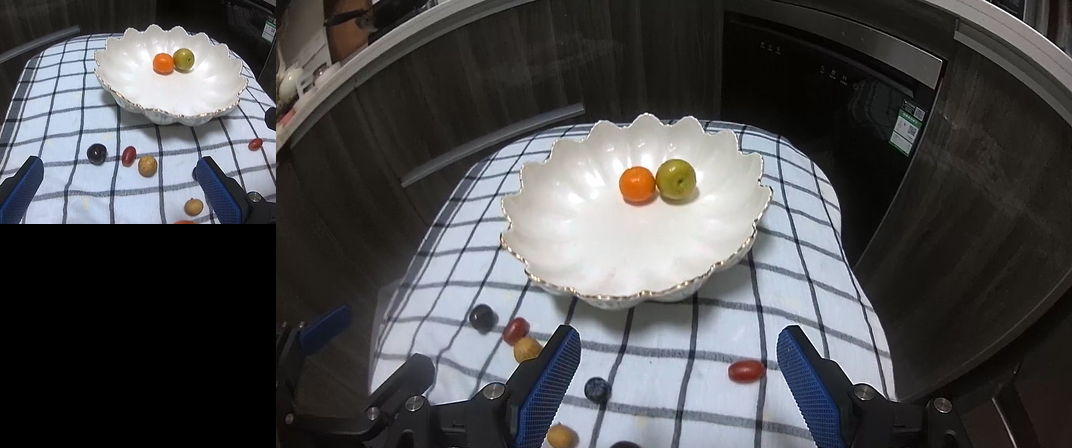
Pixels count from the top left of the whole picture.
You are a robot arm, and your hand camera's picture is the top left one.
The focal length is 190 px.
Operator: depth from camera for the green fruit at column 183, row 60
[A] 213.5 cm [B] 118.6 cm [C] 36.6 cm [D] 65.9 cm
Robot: C
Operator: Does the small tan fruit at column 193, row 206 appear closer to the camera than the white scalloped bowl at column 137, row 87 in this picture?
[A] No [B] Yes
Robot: B
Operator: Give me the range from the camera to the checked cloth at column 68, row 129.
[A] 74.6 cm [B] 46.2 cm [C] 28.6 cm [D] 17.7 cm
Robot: C
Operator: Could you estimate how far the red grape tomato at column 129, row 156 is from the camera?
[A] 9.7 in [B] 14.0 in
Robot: A
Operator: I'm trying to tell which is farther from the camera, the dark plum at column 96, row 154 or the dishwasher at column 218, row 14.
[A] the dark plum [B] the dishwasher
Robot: B
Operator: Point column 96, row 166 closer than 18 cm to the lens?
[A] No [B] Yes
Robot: A
